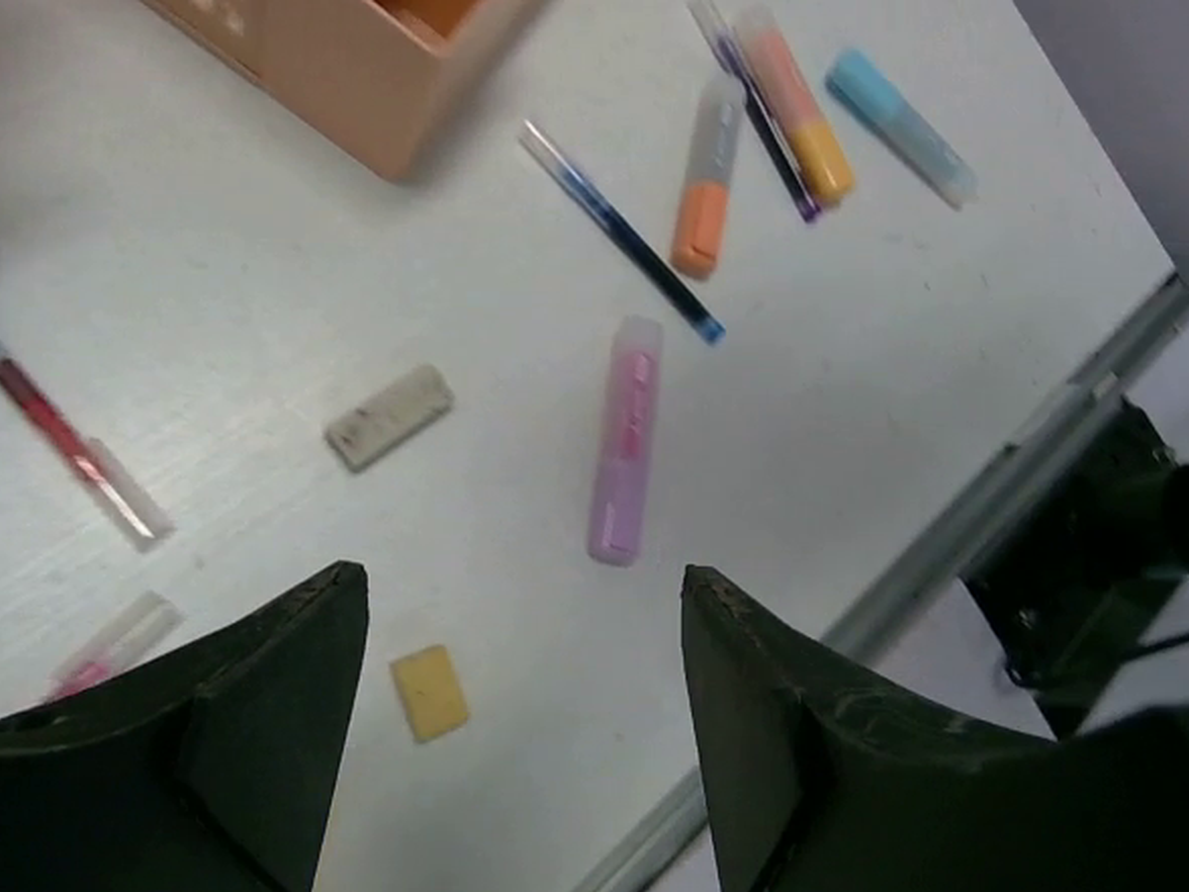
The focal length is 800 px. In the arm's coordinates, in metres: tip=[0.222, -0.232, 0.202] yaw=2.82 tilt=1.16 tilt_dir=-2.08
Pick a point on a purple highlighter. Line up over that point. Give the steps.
Purple highlighter: pixel (621, 439)
Going straight down, the gripper lands at: (357, 635)
Gap right in the picture ≈ 0.114 m
Gap up in the picture ≈ 0.092 m
Picture right, in the arm's axes = (cos(yaw), sin(yaw)) = (cos(2.82), sin(2.82)) = (-0.949, 0.316)
Picture up, in the arm's axes = (-sin(yaw), cos(yaw)) = (-0.316, -0.949)
Move = gap right × picture right + gap up × picture up = 0.114 × (-0.949, 0.316) + 0.092 × (-0.316, -0.949) = (-0.137, -0.051) m
New position = tip + move = (0.222, -0.232) + (-0.137, -0.051) = (0.085, -0.283) m
Length of the move = √((-0.137)² + (-0.051)²) = 0.146 m
Lined up before moving (within 0.02 m)? 0.146 ≥ 0.02, so no
